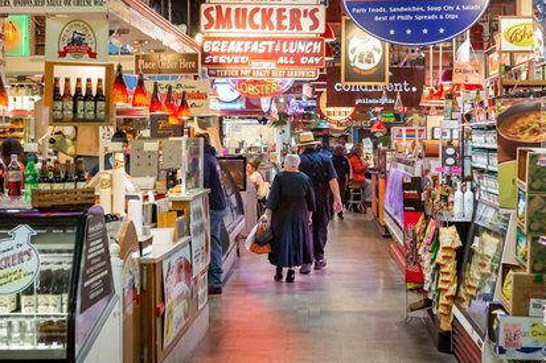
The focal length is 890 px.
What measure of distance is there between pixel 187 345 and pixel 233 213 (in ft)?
19.2

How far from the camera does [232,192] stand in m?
13.7

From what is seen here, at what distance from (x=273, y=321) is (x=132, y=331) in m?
3.39

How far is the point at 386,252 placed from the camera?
15090mm

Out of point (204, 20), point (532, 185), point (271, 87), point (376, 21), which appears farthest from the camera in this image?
point (271, 87)

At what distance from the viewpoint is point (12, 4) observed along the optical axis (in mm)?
6111

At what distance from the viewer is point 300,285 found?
1173 cm

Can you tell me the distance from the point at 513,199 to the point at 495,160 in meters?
2.13

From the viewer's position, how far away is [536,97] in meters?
7.65

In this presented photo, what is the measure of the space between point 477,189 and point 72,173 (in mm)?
4272

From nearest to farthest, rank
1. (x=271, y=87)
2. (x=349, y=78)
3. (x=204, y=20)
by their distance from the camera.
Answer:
(x=204, y=20) < (x=349, y=78) < (x=271, y=87)

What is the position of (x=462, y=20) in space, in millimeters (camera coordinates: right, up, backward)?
(1472, 1255, -6821)

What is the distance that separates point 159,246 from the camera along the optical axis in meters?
7.11

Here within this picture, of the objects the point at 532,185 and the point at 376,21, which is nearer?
the point at 532,185

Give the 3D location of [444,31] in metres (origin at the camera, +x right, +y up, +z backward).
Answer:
(1.34, 1.18, -6.86)

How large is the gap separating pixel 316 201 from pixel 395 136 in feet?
30.3

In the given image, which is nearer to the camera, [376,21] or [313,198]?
[376,21]

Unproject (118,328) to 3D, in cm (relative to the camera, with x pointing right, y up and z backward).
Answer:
(-93, -88, -544)

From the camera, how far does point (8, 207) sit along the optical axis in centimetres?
510

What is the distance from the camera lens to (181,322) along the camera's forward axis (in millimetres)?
7608

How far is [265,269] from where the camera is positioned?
44.1 feet

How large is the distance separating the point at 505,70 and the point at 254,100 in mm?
12023

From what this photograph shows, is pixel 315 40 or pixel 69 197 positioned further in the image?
pixel 315 40
